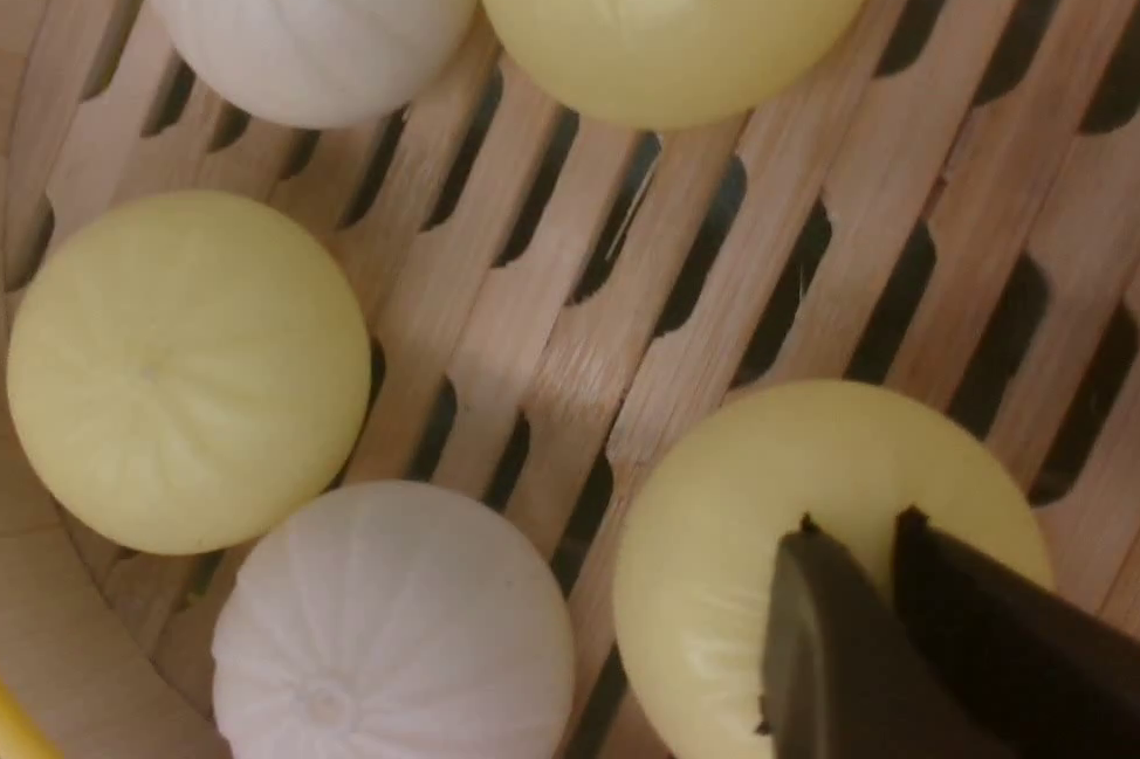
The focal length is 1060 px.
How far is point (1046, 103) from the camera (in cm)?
15.3
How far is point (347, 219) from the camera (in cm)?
18.7
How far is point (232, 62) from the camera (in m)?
0.159
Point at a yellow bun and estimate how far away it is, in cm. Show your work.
Position in the image: (189, 342)
Endpoints: (37, 473), (338, 268)
Span in pixels = √((338 − 37)² + (473 − 268)²) = 364 px
Physical span ≈ 5.5 cm
Depth = focal length × physical span ÷ span in pixels = 1060 × 5.5 ÷ 364 = 16.0 cm
